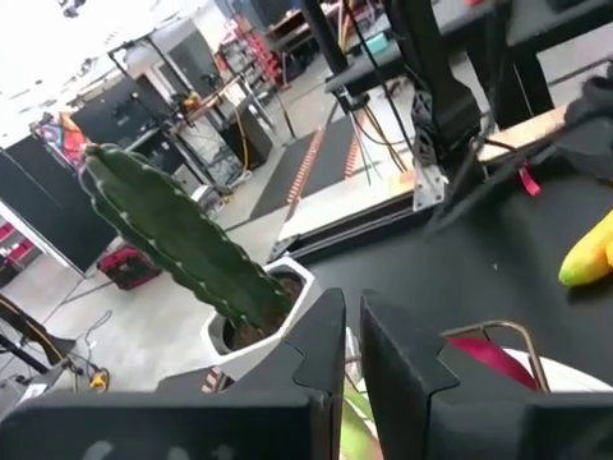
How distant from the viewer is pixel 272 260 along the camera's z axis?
0.795 meters

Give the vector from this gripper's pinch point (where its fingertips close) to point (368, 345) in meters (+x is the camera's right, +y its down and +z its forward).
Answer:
(0.001, 0.005, -0.020)

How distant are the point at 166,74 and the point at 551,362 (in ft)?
16.437

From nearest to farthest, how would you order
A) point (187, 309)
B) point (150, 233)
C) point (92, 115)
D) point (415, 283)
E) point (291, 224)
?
point (150, 233)
point (415, 283)
point (291, 224)
point (187, 309)
point (92, 115)

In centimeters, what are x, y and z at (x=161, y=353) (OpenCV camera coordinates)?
(-92.9, 79.2, 265.7)

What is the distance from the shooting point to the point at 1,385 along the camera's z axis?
3408 millimetres

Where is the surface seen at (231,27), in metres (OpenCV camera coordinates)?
(-0.886, -2.407, 4.938)

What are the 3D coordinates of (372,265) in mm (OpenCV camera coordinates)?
(97, 52, 609)

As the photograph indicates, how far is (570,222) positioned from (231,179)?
427.7cm

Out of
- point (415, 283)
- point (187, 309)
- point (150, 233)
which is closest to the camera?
point (150, 233)

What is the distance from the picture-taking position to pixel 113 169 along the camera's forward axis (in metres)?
0.330

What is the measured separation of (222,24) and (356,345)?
5.521 m

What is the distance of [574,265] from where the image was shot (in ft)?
1.253

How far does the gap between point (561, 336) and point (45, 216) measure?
16.914 feet

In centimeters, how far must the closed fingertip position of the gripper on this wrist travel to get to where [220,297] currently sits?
30.1

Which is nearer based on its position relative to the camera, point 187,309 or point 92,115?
point 187,309

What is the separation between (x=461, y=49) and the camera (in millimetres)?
882

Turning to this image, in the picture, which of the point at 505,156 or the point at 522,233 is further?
the point at 505,156

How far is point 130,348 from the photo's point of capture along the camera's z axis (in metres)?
2.950

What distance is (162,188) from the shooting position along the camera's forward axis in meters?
0.349

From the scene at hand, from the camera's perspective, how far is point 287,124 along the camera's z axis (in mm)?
4921

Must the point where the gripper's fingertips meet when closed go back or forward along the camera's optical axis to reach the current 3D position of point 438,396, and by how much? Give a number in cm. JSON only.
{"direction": "back", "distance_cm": 5.4}

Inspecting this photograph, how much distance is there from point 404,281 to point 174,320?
265.0 centimetres

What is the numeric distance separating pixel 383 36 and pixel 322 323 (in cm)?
108.1

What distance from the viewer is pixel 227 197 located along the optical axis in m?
4.335

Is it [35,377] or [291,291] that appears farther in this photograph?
[35,377]

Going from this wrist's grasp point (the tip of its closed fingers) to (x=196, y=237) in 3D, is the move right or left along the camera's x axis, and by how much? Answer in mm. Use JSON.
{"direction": "left", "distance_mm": 110}
